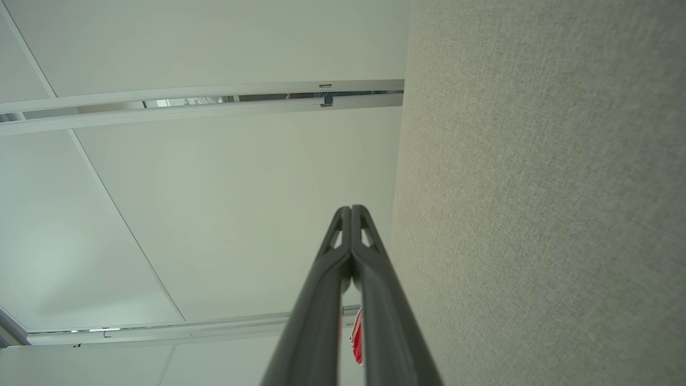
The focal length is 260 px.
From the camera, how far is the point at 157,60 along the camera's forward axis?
0.659m

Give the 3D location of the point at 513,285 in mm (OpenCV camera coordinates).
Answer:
(130, 71, 200)

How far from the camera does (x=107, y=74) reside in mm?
659

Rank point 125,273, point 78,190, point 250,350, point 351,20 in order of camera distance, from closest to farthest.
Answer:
point 351,20 → point 78,190 → point 125,273 → point 250,350

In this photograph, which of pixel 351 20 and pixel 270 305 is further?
pixel 270 305

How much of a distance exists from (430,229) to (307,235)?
2.373 feet

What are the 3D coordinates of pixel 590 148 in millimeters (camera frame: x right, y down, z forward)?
(132, -23, 137)

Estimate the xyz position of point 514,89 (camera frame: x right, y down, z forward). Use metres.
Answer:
(0.123, -0.074, 0.187)

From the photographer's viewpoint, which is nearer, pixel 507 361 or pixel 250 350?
pixel 507 361

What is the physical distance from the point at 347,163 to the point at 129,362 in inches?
47.39

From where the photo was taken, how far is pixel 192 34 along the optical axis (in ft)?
2.150

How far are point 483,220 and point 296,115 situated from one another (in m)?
0.671

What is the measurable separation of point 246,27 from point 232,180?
435mm

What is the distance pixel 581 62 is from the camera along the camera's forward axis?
137mm

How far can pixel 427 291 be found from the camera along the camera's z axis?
0.371 m

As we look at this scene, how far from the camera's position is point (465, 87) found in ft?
0.819

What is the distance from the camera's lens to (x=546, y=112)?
162 millimetres

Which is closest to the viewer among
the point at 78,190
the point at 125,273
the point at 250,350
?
the point at 78,190

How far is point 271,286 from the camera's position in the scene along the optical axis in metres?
1.101

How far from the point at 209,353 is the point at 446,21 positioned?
4.520 feet

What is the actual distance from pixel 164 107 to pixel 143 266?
623 millimetres

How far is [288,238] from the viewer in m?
0.983

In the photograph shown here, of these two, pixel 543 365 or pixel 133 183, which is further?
pixel 133 183
